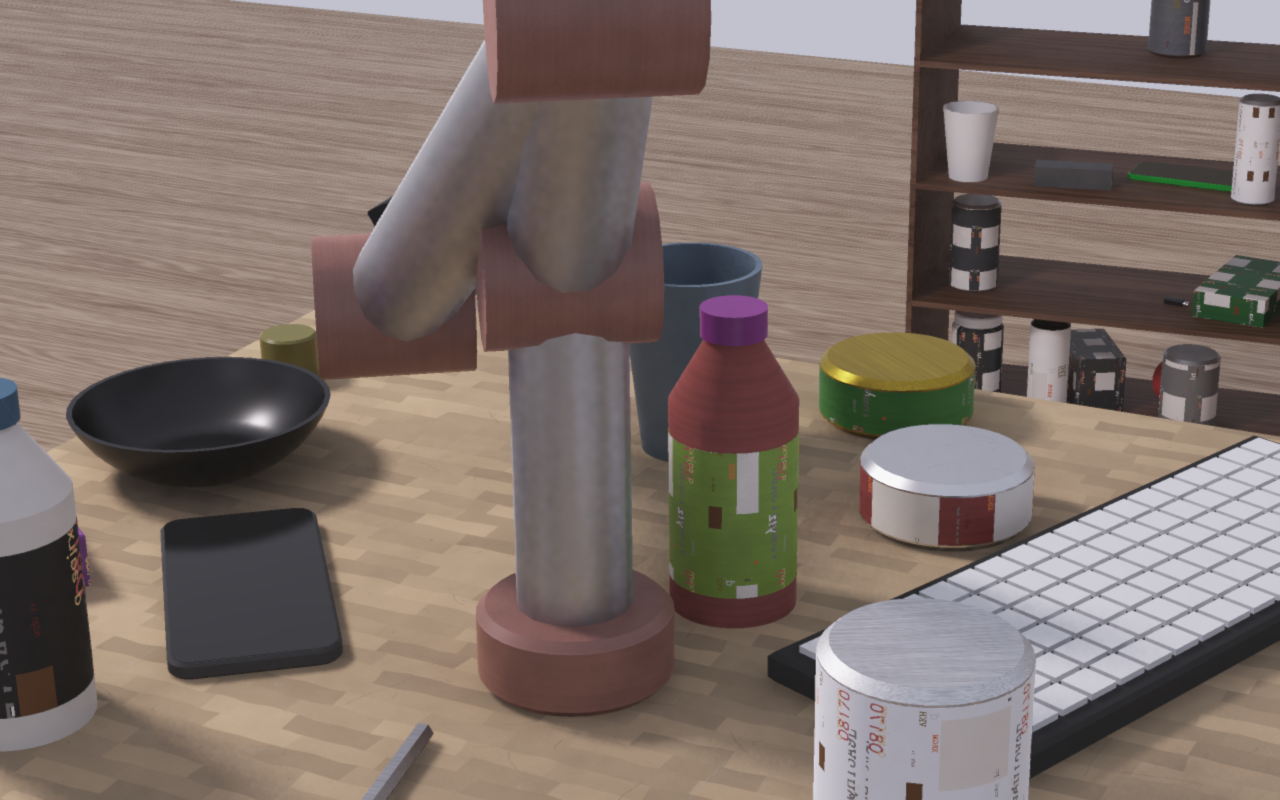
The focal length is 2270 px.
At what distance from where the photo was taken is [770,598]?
101.8 cm

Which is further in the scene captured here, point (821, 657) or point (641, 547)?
point (641, 547)

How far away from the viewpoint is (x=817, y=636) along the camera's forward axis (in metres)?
0.980

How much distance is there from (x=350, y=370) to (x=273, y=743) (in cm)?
17.5

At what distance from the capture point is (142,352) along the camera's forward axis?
3840mm

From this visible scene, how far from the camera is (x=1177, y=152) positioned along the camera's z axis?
494.7 centimetres

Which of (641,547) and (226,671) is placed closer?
(226,671)

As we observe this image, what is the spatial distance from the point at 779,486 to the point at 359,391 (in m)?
0.375

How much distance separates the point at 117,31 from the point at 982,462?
215.90 inches

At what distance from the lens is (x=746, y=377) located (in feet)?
3.234

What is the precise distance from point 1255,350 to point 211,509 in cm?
292.0

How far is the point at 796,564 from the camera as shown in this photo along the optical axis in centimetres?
103.2

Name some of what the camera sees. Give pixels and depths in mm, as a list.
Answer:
- phone [247, 594]: 1038 mm
- can [895, 383]: 1207 mm

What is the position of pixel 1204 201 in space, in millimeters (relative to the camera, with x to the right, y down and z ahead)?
(715, -252, 2872)

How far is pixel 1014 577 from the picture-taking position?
1025 mm

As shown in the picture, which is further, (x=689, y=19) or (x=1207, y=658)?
(x=1207, y=658)

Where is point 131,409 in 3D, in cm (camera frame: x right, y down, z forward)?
(-27.5, 0.5, 122.7)

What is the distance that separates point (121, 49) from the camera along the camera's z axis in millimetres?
6030
